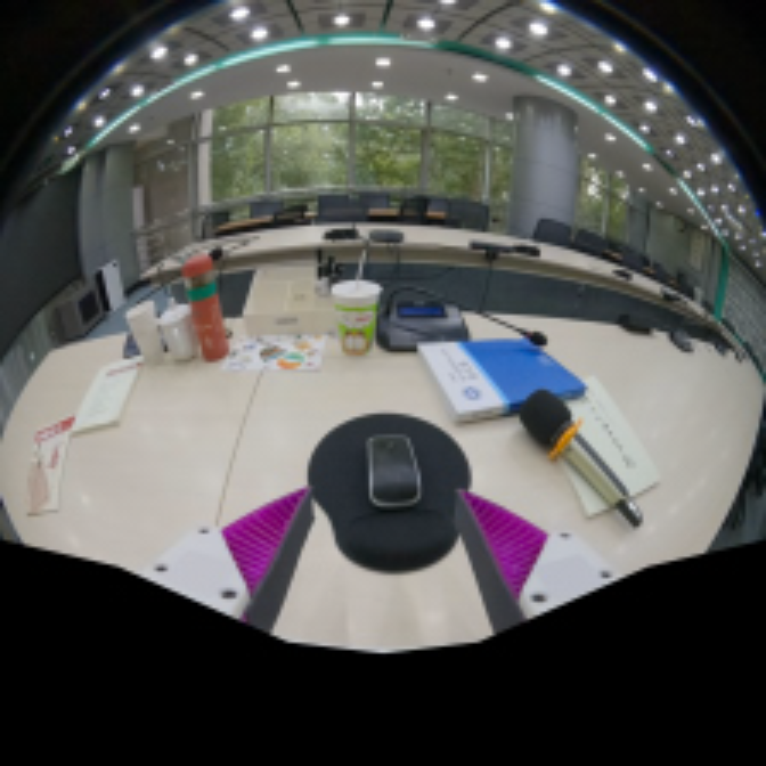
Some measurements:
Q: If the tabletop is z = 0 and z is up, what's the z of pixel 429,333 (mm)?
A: 28
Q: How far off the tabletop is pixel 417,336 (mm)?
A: 23
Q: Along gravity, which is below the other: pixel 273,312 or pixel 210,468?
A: pixel 210,468
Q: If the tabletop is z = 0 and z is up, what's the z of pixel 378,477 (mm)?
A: 31
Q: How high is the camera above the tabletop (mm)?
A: 320
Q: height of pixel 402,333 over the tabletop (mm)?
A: 27
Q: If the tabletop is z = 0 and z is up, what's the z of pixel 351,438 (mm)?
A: 0
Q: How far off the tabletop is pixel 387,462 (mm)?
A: 30
